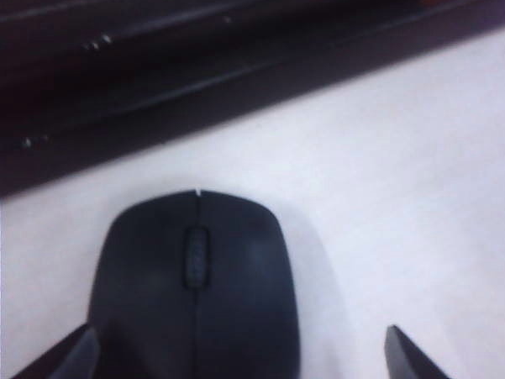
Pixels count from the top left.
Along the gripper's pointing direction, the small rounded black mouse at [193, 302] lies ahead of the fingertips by 5mm.
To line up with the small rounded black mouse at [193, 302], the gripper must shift left.
